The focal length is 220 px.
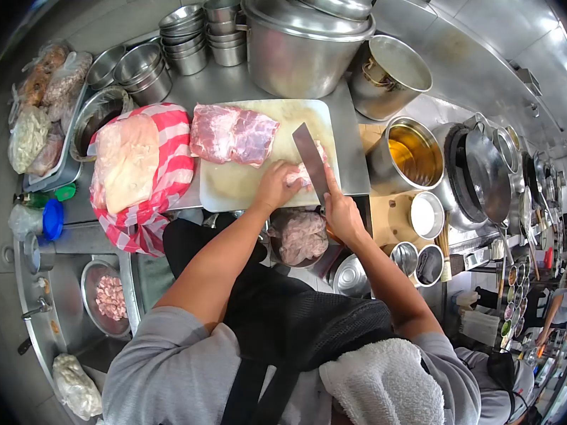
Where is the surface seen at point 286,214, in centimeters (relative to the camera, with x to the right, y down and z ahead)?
(1.4, 0.7, 98.2)

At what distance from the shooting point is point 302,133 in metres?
0.506

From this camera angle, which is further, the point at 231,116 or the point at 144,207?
the point at 231,116

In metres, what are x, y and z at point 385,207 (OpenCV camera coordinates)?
(0.364, -0.018, 0.725)

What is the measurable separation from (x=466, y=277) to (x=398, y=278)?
5.767ft

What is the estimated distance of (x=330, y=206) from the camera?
0.471 meters

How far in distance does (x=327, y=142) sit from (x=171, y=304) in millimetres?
578

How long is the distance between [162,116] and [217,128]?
16.1cm

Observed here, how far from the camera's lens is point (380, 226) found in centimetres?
70.7

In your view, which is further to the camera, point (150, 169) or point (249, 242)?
point (150, 169)

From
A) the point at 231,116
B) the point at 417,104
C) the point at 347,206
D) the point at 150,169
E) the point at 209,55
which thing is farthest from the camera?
the point at 417,104

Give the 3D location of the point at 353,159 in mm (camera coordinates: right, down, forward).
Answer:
(226, -173, 670)

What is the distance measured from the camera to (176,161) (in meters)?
0.536

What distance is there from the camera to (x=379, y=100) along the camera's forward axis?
64.8cm

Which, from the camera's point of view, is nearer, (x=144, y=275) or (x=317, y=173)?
(x=317, y=173)

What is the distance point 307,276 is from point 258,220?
1051mm

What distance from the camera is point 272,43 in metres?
0.457

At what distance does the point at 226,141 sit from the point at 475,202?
1.030 m

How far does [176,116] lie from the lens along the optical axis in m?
0.526

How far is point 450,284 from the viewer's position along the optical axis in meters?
1.308

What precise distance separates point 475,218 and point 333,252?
2.595 feet

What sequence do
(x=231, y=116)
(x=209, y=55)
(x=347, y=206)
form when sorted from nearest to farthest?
1. (x=347, y=206)
2. (x=231, y=116)
3. (x=209, y=55)

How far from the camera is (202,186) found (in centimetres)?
58.1
